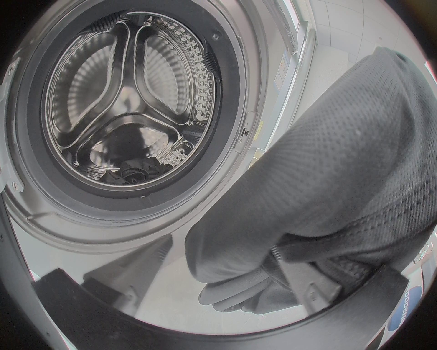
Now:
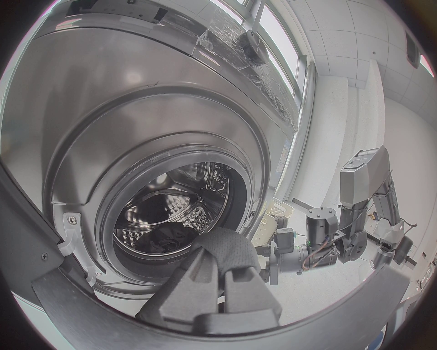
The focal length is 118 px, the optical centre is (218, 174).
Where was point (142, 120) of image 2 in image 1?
out of view
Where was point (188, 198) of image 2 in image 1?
[166, 135]
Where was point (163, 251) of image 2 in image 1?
[124, 182]
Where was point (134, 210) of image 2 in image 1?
[99, 149]
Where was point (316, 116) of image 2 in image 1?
[312, 82]
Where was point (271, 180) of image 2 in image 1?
[268, 90]
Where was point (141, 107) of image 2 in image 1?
out of view
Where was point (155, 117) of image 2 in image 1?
out of view
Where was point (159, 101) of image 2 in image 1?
out of view
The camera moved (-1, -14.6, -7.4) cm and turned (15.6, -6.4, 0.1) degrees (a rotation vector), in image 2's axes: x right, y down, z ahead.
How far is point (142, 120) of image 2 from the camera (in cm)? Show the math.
Match in image 1: out of view, so can't triangulate
Depth ≈ 10.0 cm
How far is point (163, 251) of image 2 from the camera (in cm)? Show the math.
Match in image 1: (124, 182)
Lens distortion: too large to triangulate
Depth ≈ 28.8 cm
